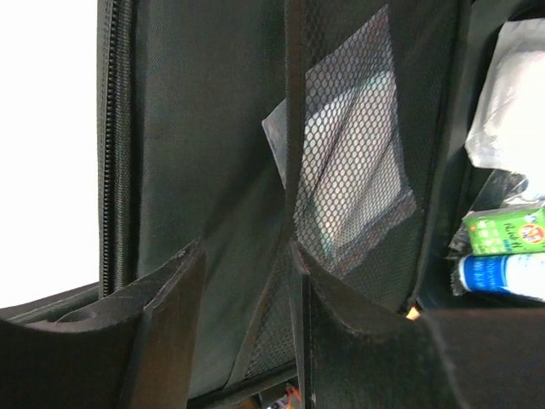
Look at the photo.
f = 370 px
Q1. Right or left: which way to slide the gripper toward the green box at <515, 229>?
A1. Right

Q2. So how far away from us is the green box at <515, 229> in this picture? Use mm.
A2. 270mm

